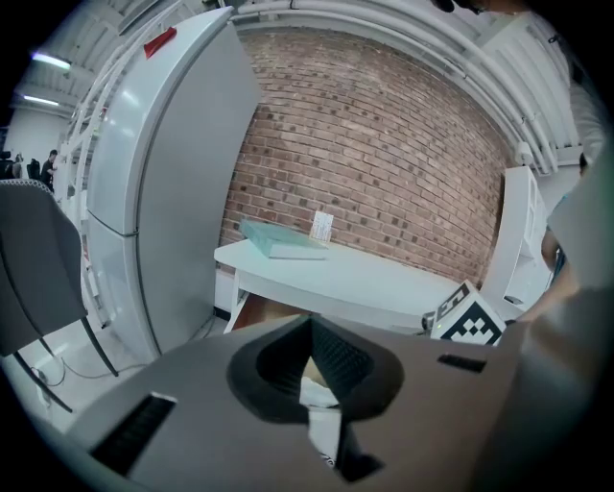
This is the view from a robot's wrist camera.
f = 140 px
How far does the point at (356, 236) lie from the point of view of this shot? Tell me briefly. The point at (356, 236) lies at roughly 79.9 cm from the camera.
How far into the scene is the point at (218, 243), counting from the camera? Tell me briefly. Looking through the camera, the point at (218, 243) is about 74.9 cm away.
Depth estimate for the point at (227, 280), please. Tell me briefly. Along the camera's viewing axis, the point at (227, 280) is 82.2 cm out.
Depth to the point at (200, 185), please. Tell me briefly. The range from the camera to the point at (200, 185) is 48.4 cm.
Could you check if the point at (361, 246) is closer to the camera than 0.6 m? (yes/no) No
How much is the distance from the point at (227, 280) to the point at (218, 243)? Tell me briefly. The 3D distance between the point at (227, 280) and the point at (218, 243) comes to 23.8 cm.
